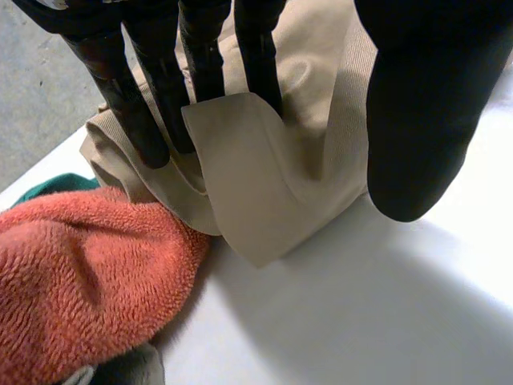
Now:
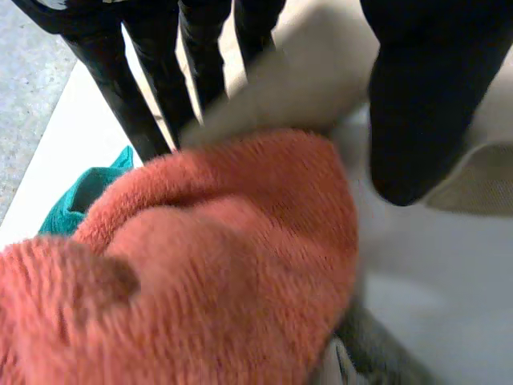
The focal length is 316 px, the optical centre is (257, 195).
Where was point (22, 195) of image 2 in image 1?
[33, 171]
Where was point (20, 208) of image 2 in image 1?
[25, 182]
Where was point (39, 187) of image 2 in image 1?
[49, 171]
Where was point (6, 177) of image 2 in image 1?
[30, 153]
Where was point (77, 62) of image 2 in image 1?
hidden
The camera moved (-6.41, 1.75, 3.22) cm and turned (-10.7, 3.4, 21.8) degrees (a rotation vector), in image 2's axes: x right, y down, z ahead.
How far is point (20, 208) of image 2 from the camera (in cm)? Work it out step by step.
Match in image 1: (25, 182)
Lens distortion: small
Without the rotation = (25, 182) rotated by (10.7, -3.4, -21.8) degrees = (-3, 217)
Parallax in x = -3 - 20 = -23 px
Pixels from centre = -3 - 257 = -260 px
Depth = (focal length × move right - pixels from centre × move ahead) / parallax = (316 × (-6.41) - (-260) × 3.22) / (-23) = (-2025.56 - (-837.2)) / (-23) = -1188.36 / (-23) = 51.7 cm
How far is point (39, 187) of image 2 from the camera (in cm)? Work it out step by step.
Match in image 1: (49, 171)
Lens distortion: small
Without the rotation = (49, 171) rotated by (10.7, -3.4, -21.8) degrees = (14, 197)
Parallax in x = 14 - 39 = -25 px
Pixels from centre = 14 - 257 = -243 px
Depth = (focal length × move right - pixels from centre × move ahead) / parallax = (316 × (-6.41) - (-243) × 3.22) / (-25) = (-2025.56 - (-782.46)) / (-25) = -1243.1 / (-25) = 49.7 cm
